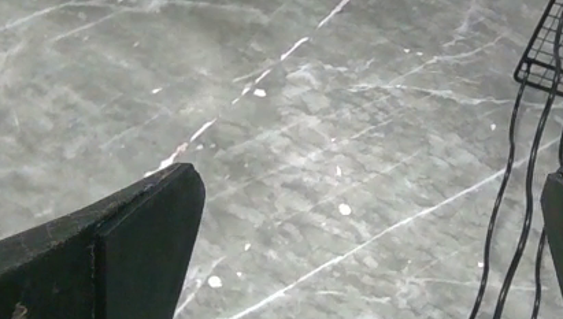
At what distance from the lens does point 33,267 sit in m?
0.09

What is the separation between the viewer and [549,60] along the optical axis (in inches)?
17.93

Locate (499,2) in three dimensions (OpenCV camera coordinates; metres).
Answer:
(0.189, -0.137, 0.486)

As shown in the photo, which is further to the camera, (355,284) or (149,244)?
(355,284)

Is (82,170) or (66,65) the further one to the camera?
(66,65)

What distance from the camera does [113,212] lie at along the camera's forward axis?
116mm

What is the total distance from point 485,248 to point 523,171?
75mm

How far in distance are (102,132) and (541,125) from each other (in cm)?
32.1

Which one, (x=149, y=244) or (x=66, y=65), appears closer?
(x=149, y=244)

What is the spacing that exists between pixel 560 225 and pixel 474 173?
0.982 ft

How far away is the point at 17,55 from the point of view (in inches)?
18.86

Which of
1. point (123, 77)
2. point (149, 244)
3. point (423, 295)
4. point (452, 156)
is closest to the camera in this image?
point (149, 244)

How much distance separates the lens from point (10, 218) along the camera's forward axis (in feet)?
1.38

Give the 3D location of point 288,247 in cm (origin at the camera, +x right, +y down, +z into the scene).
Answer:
(0.6, 5.7, 40.1)

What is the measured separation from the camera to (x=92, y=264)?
106 millimetres

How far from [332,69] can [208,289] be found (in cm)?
18.5

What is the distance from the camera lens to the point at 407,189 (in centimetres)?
41.3

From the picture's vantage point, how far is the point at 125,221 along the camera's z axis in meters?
0.12

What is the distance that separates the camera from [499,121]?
0.43m

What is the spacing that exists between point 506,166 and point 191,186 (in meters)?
0.32

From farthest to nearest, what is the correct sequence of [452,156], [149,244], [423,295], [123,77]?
[123,77] → [452,156] → [423,295] → [149,244]

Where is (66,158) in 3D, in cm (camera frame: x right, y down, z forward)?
(-14.2, -0.2, 43.8)
